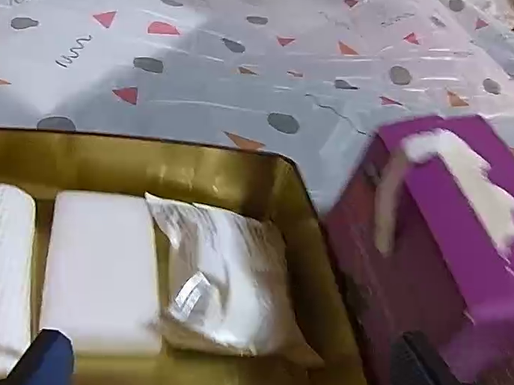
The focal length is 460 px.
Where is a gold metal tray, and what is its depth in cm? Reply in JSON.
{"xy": [100, 153], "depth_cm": 26.8}
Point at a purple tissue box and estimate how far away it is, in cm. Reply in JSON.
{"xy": [482, 224], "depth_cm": 15.2}
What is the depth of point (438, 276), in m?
0.150
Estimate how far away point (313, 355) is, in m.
0.216
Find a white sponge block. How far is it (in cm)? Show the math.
Position in the image: (100, 269)
Edge pixels: (44, 272), (158, 272)
Apparent size = 158 - 44 = 114 px
Physical size ~ 5.9 cm
Depth = focal length * physical size / apparent size = 460 * 5.9 / 114 = 23.8 cm
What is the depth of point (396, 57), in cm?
57.7
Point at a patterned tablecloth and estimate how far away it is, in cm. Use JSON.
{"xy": [160, 45], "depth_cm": 47.2}
